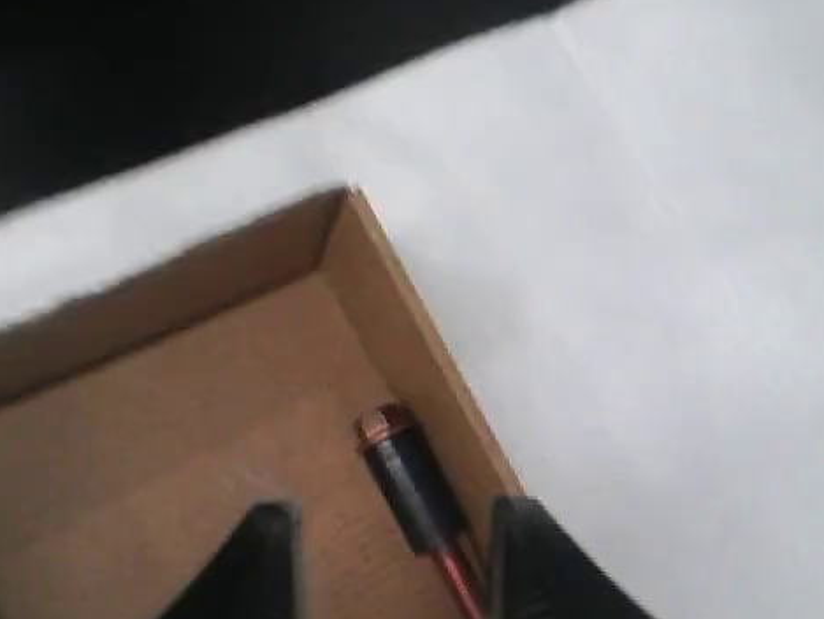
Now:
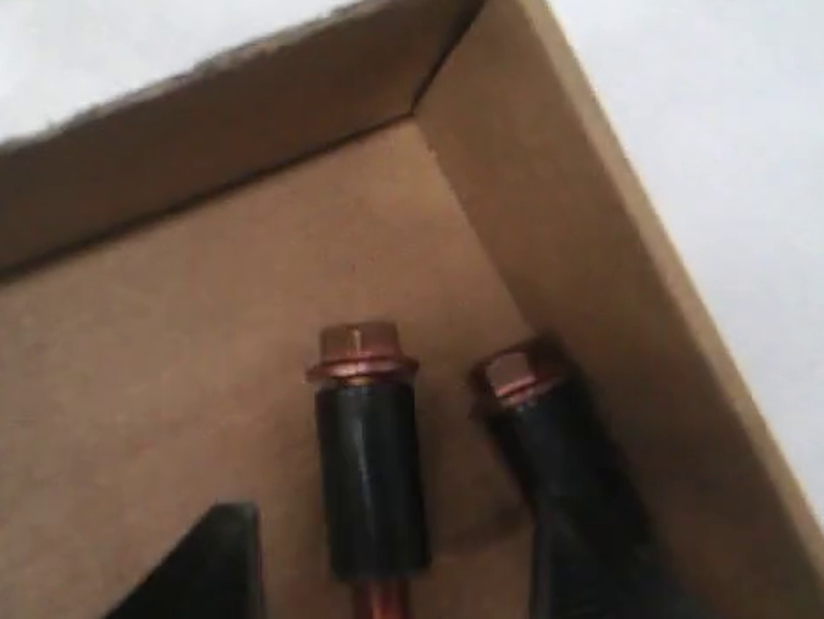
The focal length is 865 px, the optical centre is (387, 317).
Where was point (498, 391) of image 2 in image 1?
[367, 434]
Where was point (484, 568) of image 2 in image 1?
[372, 550]
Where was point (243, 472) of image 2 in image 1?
[218, 491]
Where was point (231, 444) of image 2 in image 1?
[210, 474]
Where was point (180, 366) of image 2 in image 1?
[178, 427]
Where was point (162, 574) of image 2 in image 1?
on the gripper
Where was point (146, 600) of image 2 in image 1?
on the gripper
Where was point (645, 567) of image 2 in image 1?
on the gripper
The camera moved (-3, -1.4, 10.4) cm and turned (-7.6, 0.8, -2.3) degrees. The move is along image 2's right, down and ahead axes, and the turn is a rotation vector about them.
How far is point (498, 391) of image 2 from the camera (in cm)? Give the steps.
Same point in image 1: (367, 434)
Lens distortion: small
Corrected for the turn = (367, 434) rotated by (7.6, -0.8, 2.3) degrees = (353, 317)
Parallax in x = 353 − 498 = -145 px
Pixels from centre = 353 − 387 = -34 px
Depth = (focal length × move right − pixels from centre × move ahead) ÷ parallax = (865 × (-3) − (-34) × 10.4) ÷ (-145) = (-2595 − (-353.6)) ÷ (-145) = -2241.4 ÷ (-145) = 15.5 cm
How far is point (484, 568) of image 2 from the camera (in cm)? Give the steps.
Same point in image 1: (372, 550)
Lens distortion: small
Corrected for the turn = (372, 550) rotated by (7.6, -0.8, 2.3) degrees = (354, 430)
Parallax in y = 430 − 568 = -138 px
Pixels from centre = 430 − 317 = 113 px
Depth = (focal length × move down − pixels from centre × move ahead) ÷ parallax = (865 × (-1.4) − 113 × 10.4) ÷ (-138) = (-1211 − 1175.2) ÷ (-138) = -2386.2 ÷ (-138) = 17.3 cm
